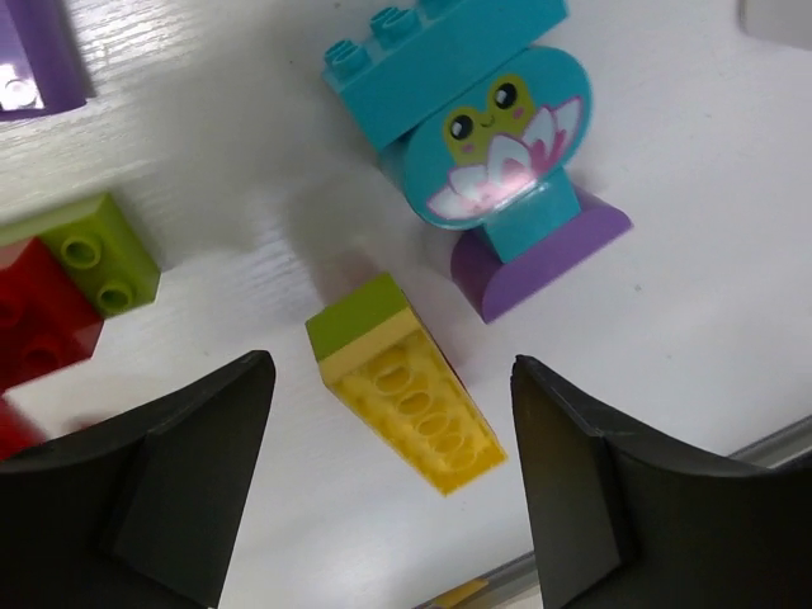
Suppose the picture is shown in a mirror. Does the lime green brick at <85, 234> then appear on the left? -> No.
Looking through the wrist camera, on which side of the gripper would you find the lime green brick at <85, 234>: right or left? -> Left.
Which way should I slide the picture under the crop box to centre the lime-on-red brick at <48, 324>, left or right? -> Right.
